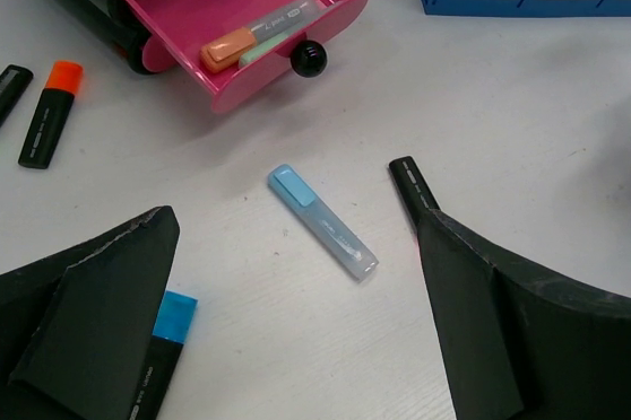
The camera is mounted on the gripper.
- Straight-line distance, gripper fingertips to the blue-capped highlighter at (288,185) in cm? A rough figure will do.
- 22 centimetres.
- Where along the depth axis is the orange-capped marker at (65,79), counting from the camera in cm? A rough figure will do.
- 40 centimetres.
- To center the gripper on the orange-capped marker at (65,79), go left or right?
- Left.
